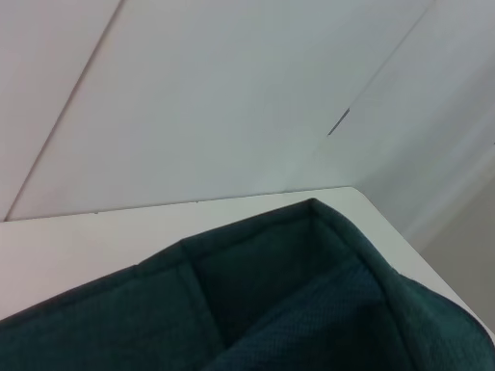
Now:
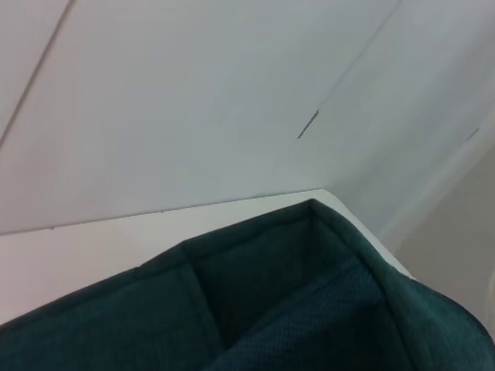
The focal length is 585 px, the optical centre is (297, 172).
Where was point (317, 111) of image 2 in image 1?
[347, 109]
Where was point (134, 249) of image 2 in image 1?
[171, 239]
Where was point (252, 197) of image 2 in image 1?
[283, 192]
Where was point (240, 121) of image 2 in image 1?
[272, 119]
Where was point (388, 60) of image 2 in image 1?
[418, 59]
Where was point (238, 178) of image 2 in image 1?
[269, 174]
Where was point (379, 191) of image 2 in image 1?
[407, 189]
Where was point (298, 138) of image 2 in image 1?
[327, 135]
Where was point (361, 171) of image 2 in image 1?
[389, 169]
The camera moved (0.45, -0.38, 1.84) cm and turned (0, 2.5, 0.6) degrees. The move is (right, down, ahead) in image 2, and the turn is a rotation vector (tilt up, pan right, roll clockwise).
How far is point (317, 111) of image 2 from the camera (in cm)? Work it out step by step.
Same point in image 1: (347, 109)
Lens distortion: small
Without the rotation = (347, 109) rotated by (0, -2.5, -0.6) degrees = (321, 109)
Parallax in x = 321 - 317 = 4 px, too small to triangulate
Depth by eye: about 70.9 cm
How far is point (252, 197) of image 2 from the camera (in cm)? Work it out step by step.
Same point in image 1: (283, 192)
Lens distortion: small
Without the rotation = (283, 192) rotated by (0, -2.5, -0.6) degrees = (258, 192)
Parallax in x = 258 - 252 = 6 px, too small to triangulate
Depth by eye: about 77.4 cm
